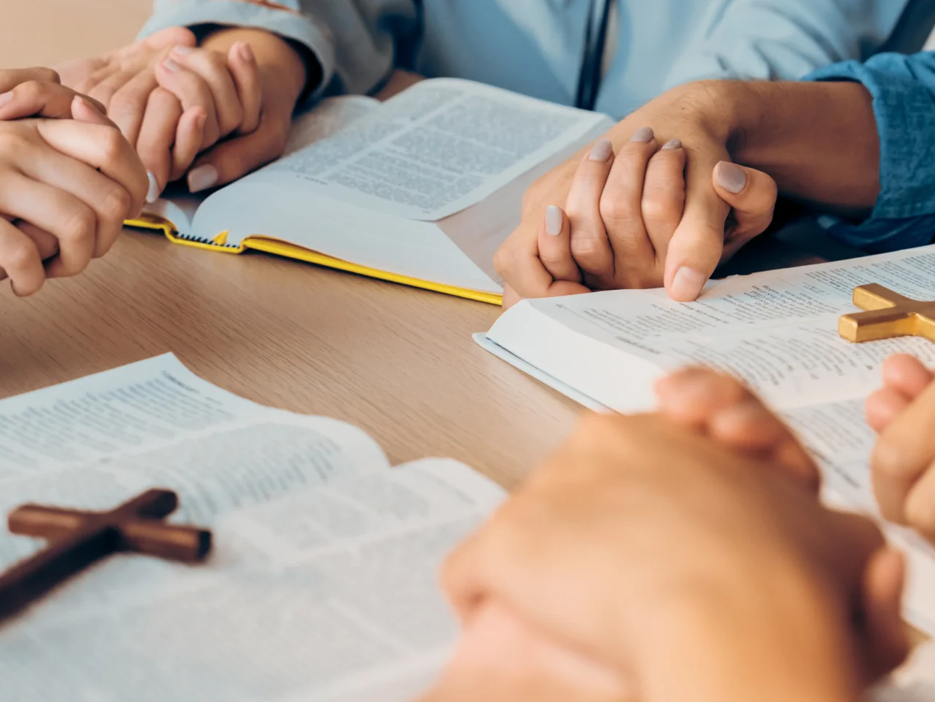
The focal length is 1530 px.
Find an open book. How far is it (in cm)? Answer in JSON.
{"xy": [394, 184], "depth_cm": 62.3}
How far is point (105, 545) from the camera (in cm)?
36.2
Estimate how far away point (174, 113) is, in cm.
63.3
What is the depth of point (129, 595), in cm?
35.3
